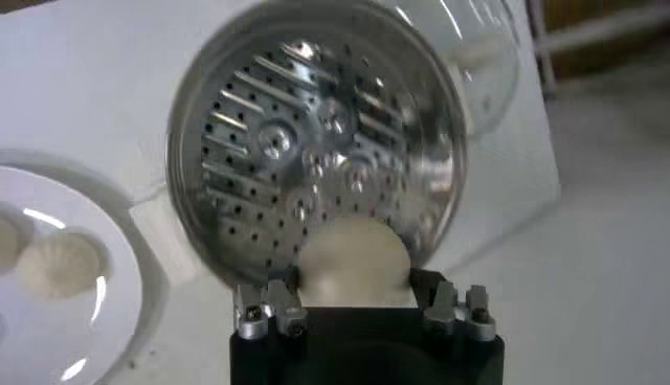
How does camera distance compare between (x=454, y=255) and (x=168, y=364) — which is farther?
(x=454, y=255)

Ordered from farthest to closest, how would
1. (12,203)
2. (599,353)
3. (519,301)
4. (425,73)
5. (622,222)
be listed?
(622,222), (519,301), (599,353), (12,203), (425,73)

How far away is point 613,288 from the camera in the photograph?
0.547 meters

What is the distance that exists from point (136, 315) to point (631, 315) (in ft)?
2.291

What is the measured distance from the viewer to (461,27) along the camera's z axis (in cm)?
57.0

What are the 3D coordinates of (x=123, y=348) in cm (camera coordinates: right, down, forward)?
(-29.6, 21.2, 46.5)

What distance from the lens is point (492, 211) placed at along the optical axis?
2.154 feet

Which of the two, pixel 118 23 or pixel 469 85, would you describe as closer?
pixel 118 23

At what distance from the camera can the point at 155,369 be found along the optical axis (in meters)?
0.490

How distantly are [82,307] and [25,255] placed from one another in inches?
3.54

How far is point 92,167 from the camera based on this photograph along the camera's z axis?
426mm

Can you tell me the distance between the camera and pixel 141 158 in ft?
1.453

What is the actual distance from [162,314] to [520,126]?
683 millimetres

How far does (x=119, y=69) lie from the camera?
0.422 metres

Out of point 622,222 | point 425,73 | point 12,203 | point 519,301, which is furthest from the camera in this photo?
point 622,222

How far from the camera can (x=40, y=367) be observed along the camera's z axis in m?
0.433

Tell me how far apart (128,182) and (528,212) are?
703 millimetres

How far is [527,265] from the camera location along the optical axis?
0.669 metres

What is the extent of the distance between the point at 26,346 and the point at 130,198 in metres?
0.221

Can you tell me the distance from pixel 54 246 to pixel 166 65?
10.41 inches

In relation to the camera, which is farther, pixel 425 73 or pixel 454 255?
pixel 454 255

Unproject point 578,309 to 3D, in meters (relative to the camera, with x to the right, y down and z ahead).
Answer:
(0.373, 0.179, 0.529)

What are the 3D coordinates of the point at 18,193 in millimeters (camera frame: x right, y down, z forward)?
(-374, -1, 397)
